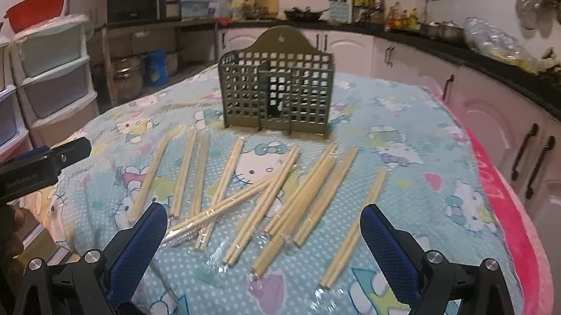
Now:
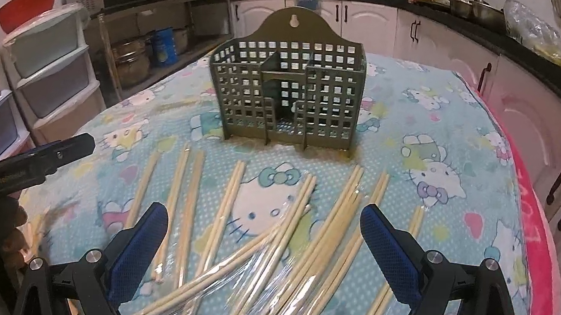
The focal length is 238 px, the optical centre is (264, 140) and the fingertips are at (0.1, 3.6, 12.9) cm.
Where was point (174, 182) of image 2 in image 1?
[185, 153]
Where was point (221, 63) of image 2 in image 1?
[227, 65]
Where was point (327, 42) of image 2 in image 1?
[306, 53]
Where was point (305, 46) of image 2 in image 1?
[289, 56]
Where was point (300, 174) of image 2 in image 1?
[287, 147]
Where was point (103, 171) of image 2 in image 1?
[118, 148]
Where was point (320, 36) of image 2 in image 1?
[301, 49]
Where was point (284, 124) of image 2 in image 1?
[273, 117]
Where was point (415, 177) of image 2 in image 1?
[379, 150]
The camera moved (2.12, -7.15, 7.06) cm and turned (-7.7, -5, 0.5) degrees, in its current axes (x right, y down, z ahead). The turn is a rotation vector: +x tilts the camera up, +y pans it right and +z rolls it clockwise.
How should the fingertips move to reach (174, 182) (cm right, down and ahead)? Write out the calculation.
Same point in image 1: (185, 153)
Lens distortion: small
With the camera's turn undone = (185, 153) rotated by (7.7, 5, -0.5) degrees = (207, 122)
Disparity in y = 122 - 182 = -60 px
Pixels from centre = 122 - 140 = -18 px
Depth = (focal length · move down - pixels from centre · move ahead) / disparity = (238 · (-7.15) - (-18) · 7.06) / (-60) = (-1701.7 - (-127.08)) / (-60) = -1574.62 / (-60) = 26.2 cm
Right of the camera ≈ -10.6 cm
Down from the camera ≈ 4.9 cm
Offset = (right, down, depth) - fingertips = (-10.6, 4.9, 26.2) - (0.1, 3.6, 12.9) = (-10.7, 1.3, 13.3) cm
Would closing now pinch that exact spot? no
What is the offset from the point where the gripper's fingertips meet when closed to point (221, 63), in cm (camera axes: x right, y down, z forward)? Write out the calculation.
Same point in image 1: (227, 65)
Lens distortion: small
With the camera's turn undone = (227, 65) rotated by (7.7, 5, -0.5) degrees = (246, 29)
Disparity in y = 29 - 63 = -34 px
Pixels from centre = 29 - 140 = -111 px
Depth = (focal length · move down - pixels from centre · move ahead) / disparity = (238 · (-7.15) - (-111) · 7.06) / (-34) = (-1701.7 - (-783.66)) / (-34) = -918.04 / (-34) = 27.0 cm
Right of the camera ≈ -5.0 cm
Down from the camera ≈ -9.1 cm
Offset = (right, down, depth) - fingertips = (-5.0, -9.1, 27.0) - (0.1, 3.6, 12.9) = (-5.1, -12.7, 14.1) cm
Would closing now pinch that exact spot? no
